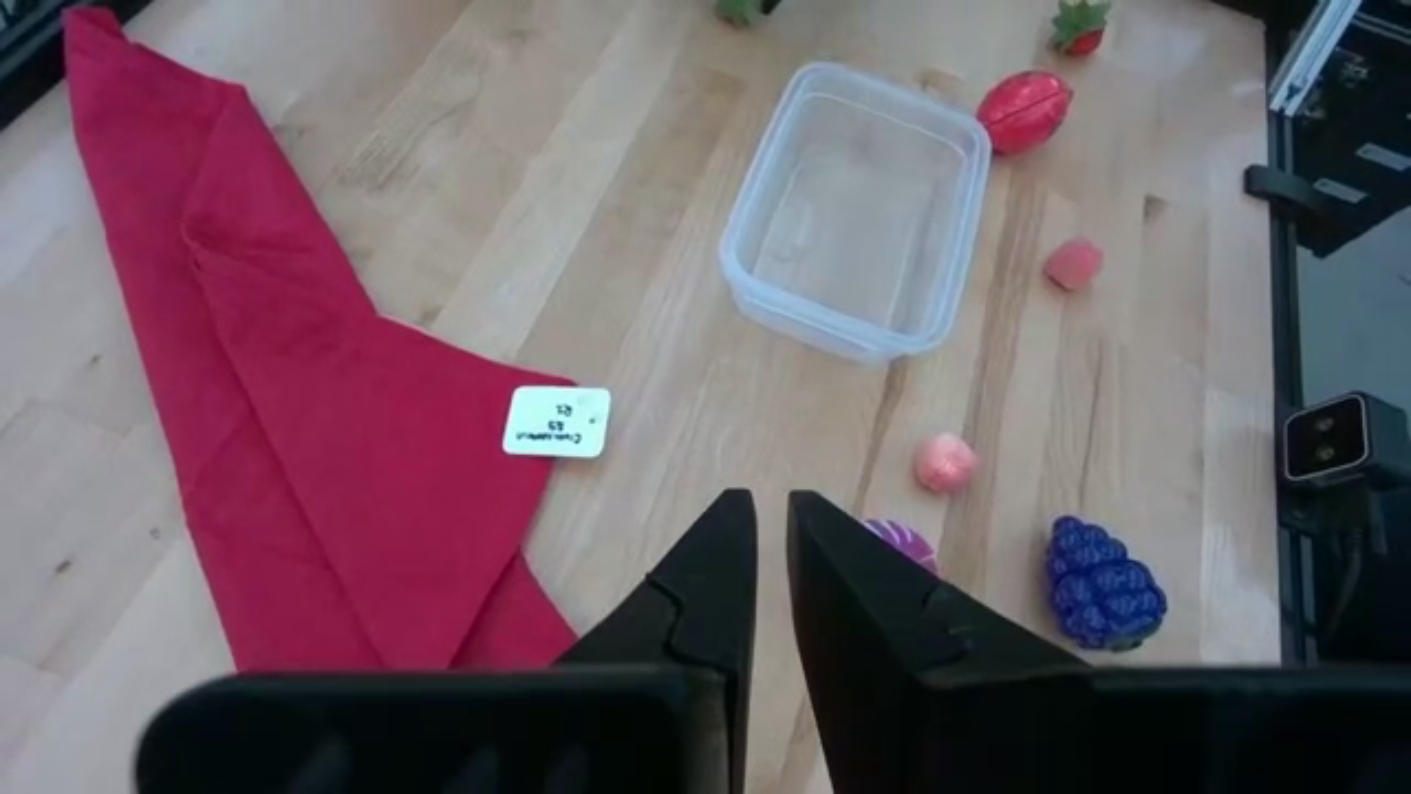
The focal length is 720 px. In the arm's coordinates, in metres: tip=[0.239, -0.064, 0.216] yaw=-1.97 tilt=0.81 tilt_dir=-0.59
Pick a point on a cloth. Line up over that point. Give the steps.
Cloth: pixel (360, 499)
Spot straight below the gripper: (638, 666)
Error right in the image ~ -0.127 m
Error up in the image ~ 0.067 m
Image right, in the arm's axes = (cos(yaw), sin(yaw)) = (cos(-1.97), sin(-1.97)) = (-0.389, -0.921)
Image up, in the arm's axes = (-sin(yaw), cos(yaw)) = (0.921, -0.389)
Move = error right * image right + error up * image up = -0.127 * (-0.389, -0.921) + 0.067 * (0.921, -0.389) = (0.111, 0.091) m
New position = tip + move = (0.239, -0.064) + (0.111, 0.091) = (0.350, 0.027) m
Distance to move = sqrt(0.111**2 + 0.091**2) = 0.144 m
Lined up before the move (within 0.02 m)? 0.144 >= 0.02, so no
